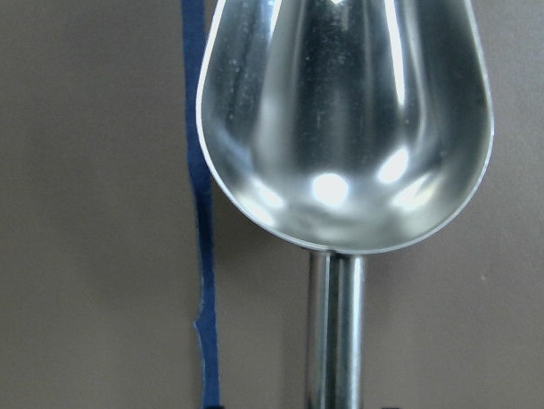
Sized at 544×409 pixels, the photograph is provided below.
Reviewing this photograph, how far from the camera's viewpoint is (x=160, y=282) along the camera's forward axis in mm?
178

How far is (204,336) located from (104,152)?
0.295 feet

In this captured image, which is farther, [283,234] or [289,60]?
[289,60]

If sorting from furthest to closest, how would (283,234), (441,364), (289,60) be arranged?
1. (441,364)
2. (289,60)
3. (283,234)

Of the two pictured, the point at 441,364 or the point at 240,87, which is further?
the point at 441,364

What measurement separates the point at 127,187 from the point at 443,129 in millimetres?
131

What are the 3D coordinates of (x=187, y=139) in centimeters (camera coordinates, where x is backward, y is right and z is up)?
(-17.7, -3.6, 2.8)

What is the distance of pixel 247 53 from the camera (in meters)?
0.16

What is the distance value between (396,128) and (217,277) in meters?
0.10

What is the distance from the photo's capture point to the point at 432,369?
18.3 centimetres

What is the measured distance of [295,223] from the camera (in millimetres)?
146

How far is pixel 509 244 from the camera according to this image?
184mm

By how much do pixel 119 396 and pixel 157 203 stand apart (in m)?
0.09

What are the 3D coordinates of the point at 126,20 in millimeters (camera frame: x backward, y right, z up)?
(-174, -62, 78)

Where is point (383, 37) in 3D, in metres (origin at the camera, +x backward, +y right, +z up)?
(-0.162, 0.043, 0.065)

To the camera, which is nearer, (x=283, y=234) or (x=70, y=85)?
(x=283, y=234)

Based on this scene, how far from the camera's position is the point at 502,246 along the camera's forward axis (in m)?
0.18

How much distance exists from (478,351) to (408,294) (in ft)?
0.14

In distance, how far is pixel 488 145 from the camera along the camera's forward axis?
164 mm

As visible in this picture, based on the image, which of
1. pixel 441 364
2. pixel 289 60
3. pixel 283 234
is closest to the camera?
pixel 283 234

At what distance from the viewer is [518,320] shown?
0.607 ft

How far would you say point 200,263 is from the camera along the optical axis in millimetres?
178

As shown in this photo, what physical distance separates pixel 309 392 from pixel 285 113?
0.11m
